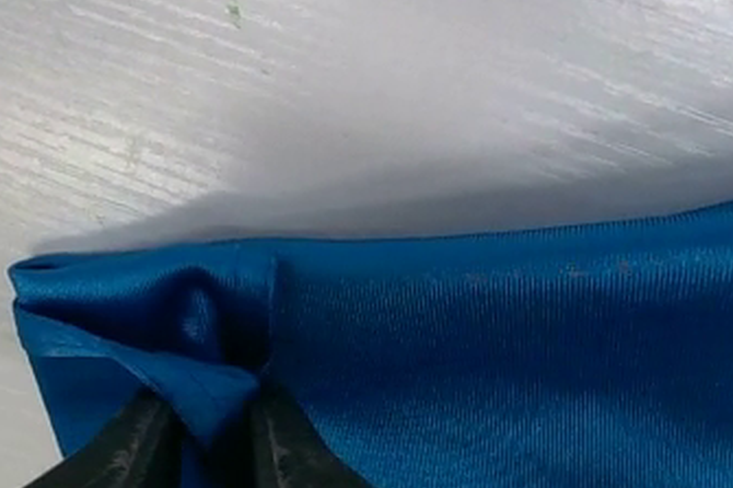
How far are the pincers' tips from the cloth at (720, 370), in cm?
~8.2 centimeters
